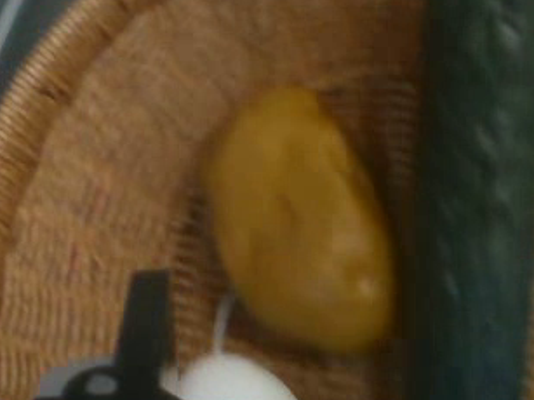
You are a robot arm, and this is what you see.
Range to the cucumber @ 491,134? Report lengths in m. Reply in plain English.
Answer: The z-distance from the camera to the cucumber @ 491,134 is 0.303 m.
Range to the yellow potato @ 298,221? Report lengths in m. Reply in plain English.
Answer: The z-distance from the camera to the yellow potato @ 298,221 is 0.335 m.
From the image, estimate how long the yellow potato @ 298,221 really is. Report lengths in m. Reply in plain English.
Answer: Based on the photo, the length of the yellow potato @ 298,221 is estimated at 0.091 m.
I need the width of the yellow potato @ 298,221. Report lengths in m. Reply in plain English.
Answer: To fit around the yellow potato @ 298,221, the fingers should spread 0.055 m.
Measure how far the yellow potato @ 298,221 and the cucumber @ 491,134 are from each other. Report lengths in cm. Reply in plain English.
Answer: Measured in 3D, the distance from the yellow potato @ 298,221 to the cucumber @ 491,134 is 6.8 cm.
